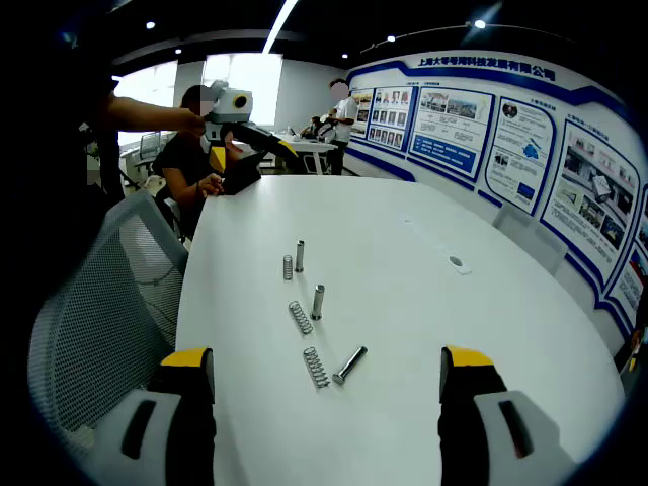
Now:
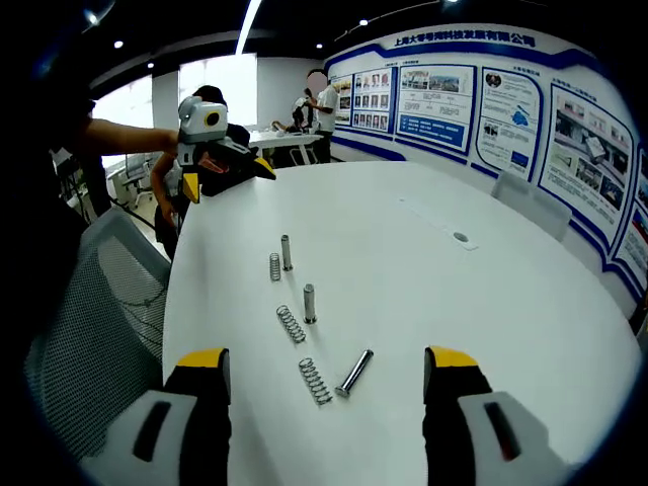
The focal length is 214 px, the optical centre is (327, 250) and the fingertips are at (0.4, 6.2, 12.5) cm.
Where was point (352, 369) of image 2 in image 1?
[348, 360]
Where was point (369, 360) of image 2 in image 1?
[363, 355]
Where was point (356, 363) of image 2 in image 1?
[351, 357]
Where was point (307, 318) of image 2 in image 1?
[313, 315]
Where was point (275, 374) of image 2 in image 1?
[282, 359]
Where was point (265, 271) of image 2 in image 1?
[279, 270]
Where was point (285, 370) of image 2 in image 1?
[290, 356]
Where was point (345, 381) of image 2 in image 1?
[341, 369]
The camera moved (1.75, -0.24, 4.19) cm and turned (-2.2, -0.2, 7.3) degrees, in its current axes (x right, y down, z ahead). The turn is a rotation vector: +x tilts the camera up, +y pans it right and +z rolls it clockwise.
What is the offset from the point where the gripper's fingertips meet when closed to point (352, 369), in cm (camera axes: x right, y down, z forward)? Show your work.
Match in image 1: (348, 360)
Lens distortion: noticeable, but triangulation still works here
Corrected for the turn = (348, 360) rotated by (2.2, 0.2, -7.3) degrees = (361, 346)
Disparity in y = 346 - 369 = -23 px
Pixels from centre = 346 - 250 = 96 px
Depth = (focal length * move down - pixels from centre * move ahead) / disparity = (214 * (-0.24) - 96 * 4.19) / (-23) = (-51.36 - 402.24) / (-23) = -453.6 / (-23) = 19.7 cm
Right of the camera: about 2.6 cm
Down from the camera: about 12.4 cm
Offset = (right, down, depth) - fingertips = (2.6, 12.4, 19.7) - (0.4, 6.2, 12.5) = (2.2, 6.2, 7.2) cm
If I closed now, would that point be between the fingertips? no
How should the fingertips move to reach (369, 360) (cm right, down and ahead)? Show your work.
Match in image 1: (363, 355)
Lens distortion: noticeable, but triangulation still works here
Corrected for the turn = (363, 355) rotated by (2.2, 0.2, -7.3) degrees = (375, 340)
Disparity in y = 340 - 360 = -20 px
Pixels from centre = 340 - 250 = 90 px
Depth = (focal length * move down - pixels from centre * move ahead) / disparity = (214 * (-0.24) - 90 * 4.19) / (-20) = (-51.36 - 377.1) / (-20) = -428.46 / (-20) = 21.4 cm
Right of the camera: about 4.7 cm
Down from the camera: about 12.3 cm
Offset = (right, down, depth) - fingertips = (4.7, 12.3, 21.4) - (0.4, 6.2, 12.5) = (4.3, 6.1, 8.9) cm
If I closed now, would that point be between the fingertips? no
